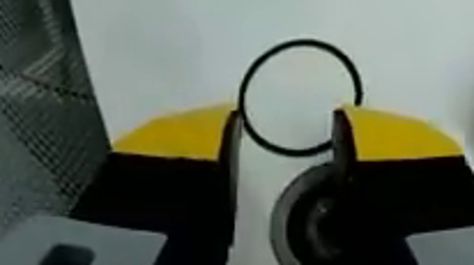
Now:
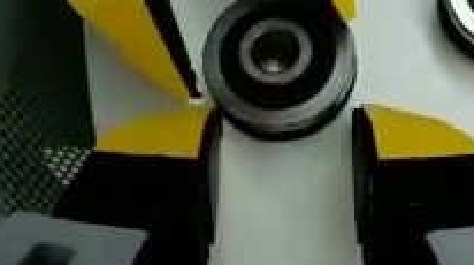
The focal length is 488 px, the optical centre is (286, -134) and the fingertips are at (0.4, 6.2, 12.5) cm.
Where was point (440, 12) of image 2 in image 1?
out of view
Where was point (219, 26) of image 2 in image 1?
[281, 207]
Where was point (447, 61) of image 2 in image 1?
out of view
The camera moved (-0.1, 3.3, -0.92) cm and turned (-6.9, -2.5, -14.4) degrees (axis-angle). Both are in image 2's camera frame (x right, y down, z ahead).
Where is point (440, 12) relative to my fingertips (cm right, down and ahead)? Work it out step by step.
In image 1: out of view, so can't triangulate
Depth: about 13.4 cm
Right of the camera: about 4.5 cm
Down from the camera: about 4.3 cm
From the fingertips = (right, down, depth) - fingertips = (4.5, 4.3, 13.4) - (0.4, 6.2, 12.5) = (4.1, -1.9, 0.9) cm
Between the fingers? no
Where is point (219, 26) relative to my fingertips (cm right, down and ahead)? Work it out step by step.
In image 1: (281, 207)
Lens distortion: too large to triangulate
Depth: about 13.1 cm
Right of the camera: about -1.9 cm
Down from the camera: about 4.5 cm
From the fingertips = (right, down, depth) - fingertips = (-1.9, 4.5, 13.1) - (0.4, 6.2, 12.5) = (-2.3, -1.7, 0.6) cm
Between the fingers? maybe
